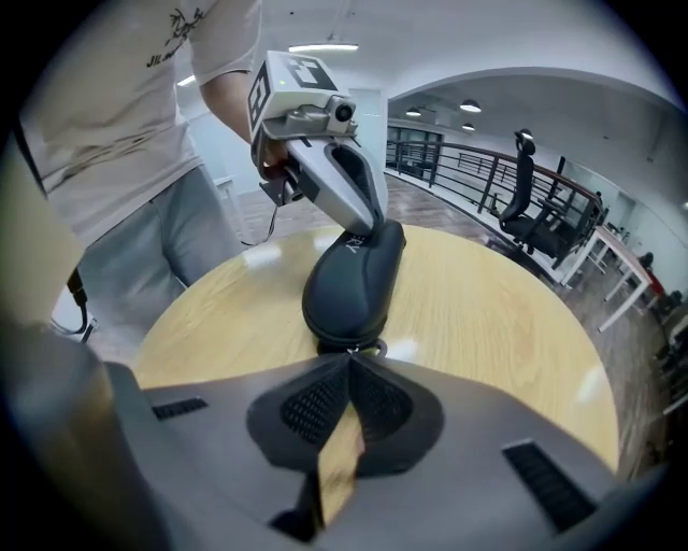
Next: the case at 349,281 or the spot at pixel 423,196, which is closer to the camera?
the case at 349,281
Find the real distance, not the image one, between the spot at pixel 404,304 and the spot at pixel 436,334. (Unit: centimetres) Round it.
4 centimetres
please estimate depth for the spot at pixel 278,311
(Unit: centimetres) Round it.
16 centimetres
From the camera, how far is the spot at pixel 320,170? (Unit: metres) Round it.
0.12 metres
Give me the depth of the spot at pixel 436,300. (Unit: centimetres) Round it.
17 centimetres
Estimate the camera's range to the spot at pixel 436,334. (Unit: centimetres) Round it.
14 centimetres
